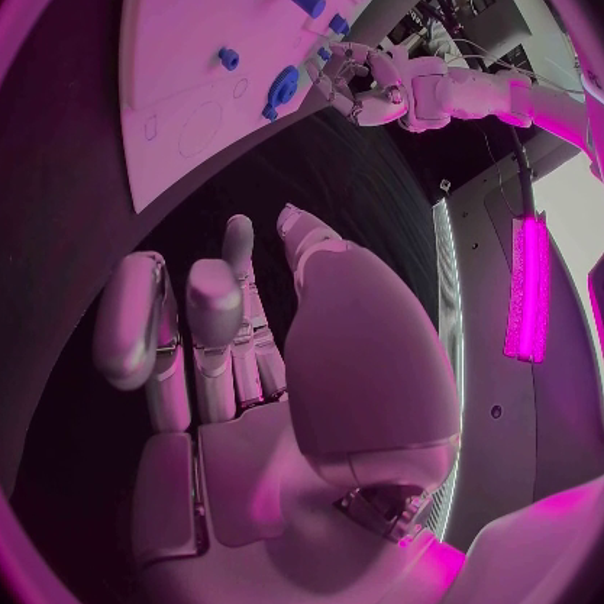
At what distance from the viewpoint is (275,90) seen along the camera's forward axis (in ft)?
0.752

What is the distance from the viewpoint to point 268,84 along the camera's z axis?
21.9 cm

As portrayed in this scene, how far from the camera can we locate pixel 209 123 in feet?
0.613

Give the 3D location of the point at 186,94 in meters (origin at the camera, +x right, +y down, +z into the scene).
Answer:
(-0.111, -0.157, 0.124)

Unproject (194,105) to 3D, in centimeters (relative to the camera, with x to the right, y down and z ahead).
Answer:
(-11.2, -16.4, 14.4)

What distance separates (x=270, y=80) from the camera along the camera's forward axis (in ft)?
0.698

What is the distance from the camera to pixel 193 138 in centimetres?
18.1

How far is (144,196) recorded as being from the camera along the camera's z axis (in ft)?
0.550

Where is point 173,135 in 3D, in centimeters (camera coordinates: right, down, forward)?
(-13.7, -13.9, 14.9)

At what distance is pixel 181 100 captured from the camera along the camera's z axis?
12.6 centimetres

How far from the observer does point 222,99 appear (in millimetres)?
172

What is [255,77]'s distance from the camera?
0.187m

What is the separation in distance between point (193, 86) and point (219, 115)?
0.071 meters
